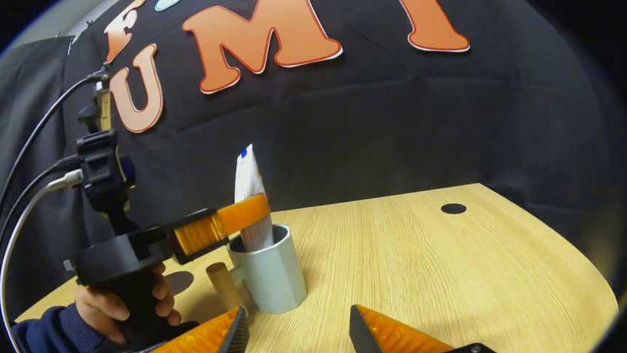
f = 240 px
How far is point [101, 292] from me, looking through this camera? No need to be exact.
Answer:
10 cm
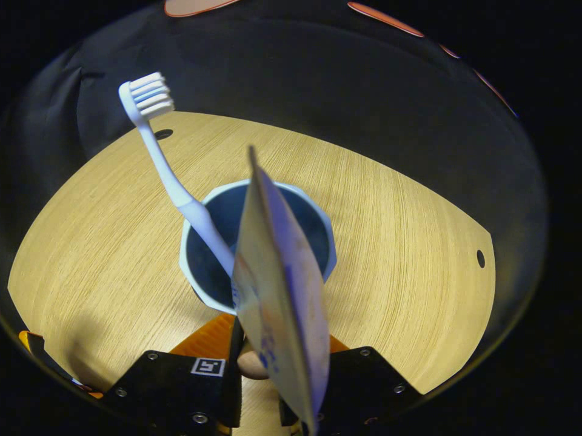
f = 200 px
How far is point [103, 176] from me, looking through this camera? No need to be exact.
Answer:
26 cm
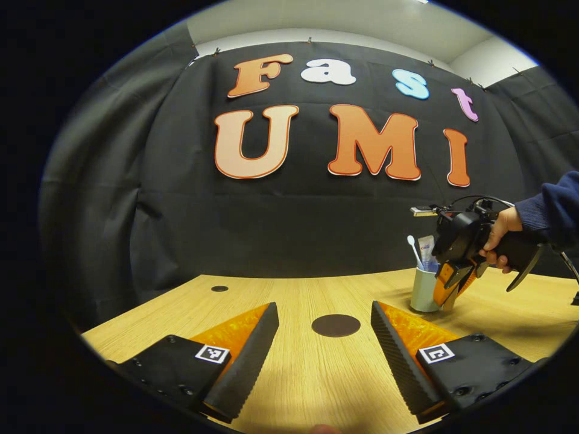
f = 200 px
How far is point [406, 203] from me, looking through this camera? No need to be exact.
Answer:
66 cm
